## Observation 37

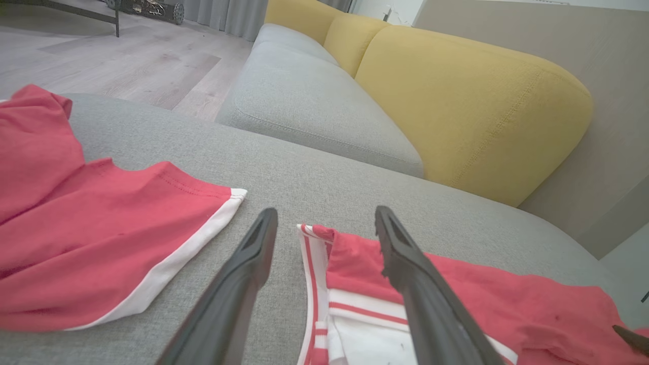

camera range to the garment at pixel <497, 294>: 24.0 centimeters
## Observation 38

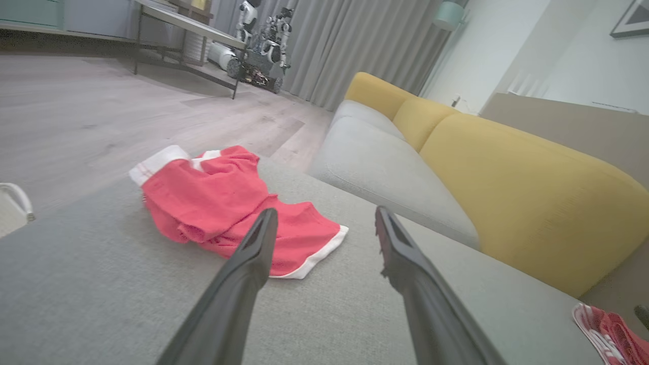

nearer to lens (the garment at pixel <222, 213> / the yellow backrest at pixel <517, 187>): The garment
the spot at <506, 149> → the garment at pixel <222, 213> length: 102.3 centimeters
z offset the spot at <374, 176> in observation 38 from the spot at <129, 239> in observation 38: 51.1 centimeters
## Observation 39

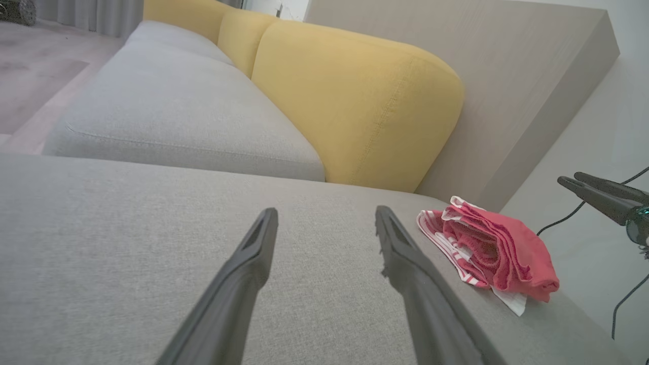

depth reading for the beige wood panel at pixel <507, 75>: 64.5 centimeters
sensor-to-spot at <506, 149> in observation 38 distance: 89.7 centimeters
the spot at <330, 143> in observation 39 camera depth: 72.7 centimeters
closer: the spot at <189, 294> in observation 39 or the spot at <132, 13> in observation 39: The spot at <189, 294> in observation 39
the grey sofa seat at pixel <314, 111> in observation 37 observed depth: 61.9 centimeters
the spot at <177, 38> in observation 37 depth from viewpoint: 208.4 centimeters
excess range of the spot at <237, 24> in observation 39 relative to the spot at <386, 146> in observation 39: 107.6 centimeters
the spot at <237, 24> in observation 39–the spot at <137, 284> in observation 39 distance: 205.3 centimeters
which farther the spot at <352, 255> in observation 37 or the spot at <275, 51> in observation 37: The spot at <275, 51> in observation 37
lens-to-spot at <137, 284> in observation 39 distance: 17.5 centimeters
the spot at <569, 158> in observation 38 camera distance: 67.0 centimeters
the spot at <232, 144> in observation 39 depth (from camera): 52.9 centimeters
